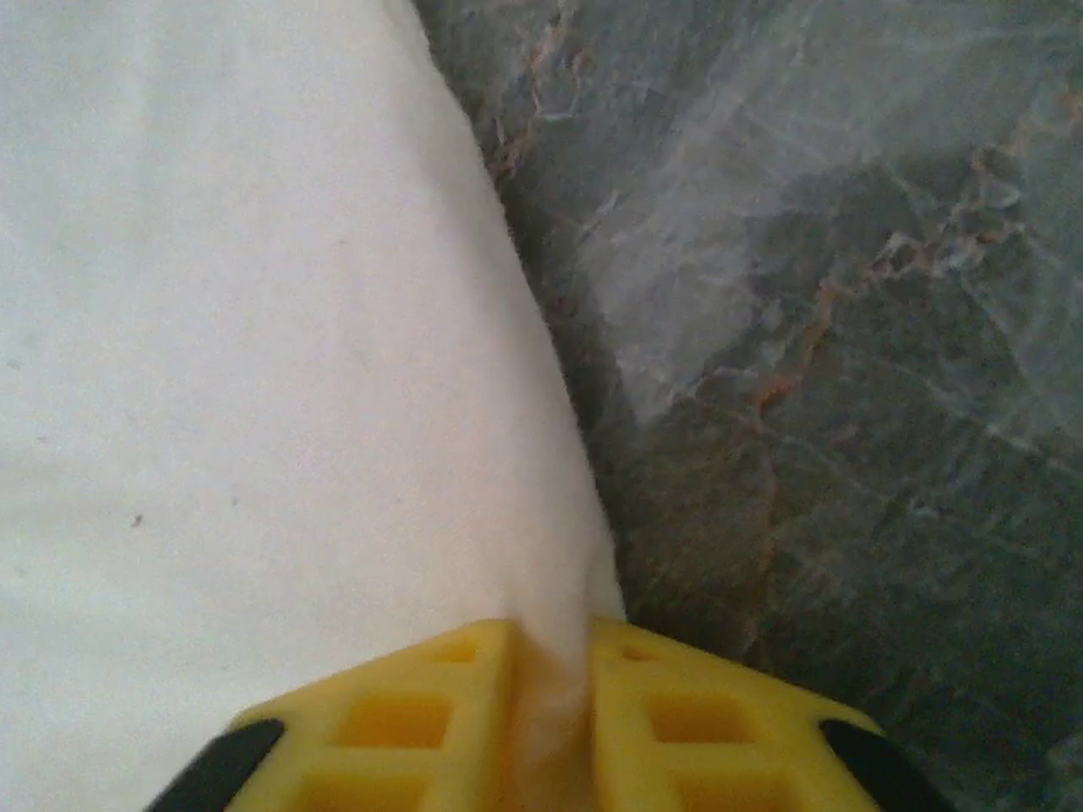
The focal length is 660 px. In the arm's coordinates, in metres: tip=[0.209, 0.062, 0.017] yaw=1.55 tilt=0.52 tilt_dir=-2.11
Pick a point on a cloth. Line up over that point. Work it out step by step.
Cloth: at (291, 449)
Where the gripper would land: (551, 649)
Gap right in the image ≈ -0.044 m
Gap up in the image ≈ 0.025 m
Image right, in the arm's axes = (cos(yaw), sin(yaw)) = (cos(1.55), sin(1.55)) = (0.021, 1.000)
Image up, in the arm's axes = (-sin(yaw), cos(yaw)) = (-1.000, 0.021)
Move = gap right · image right + gap up · image up = -0.044 · (0.021, 1.000) + 0.025 · (-1.000, 0.021) = (-0.026, -0.043) m
New position = tip + move = (0.209, 0.062) + (-0.026, -0.043) = (0.183, 0.019) m
Length of the move = √((-0.026)² + (-0.043)²) = 0.050 m
Lined up before moving (within 0.02 m)? 0.050 ≥ 0.02, so no
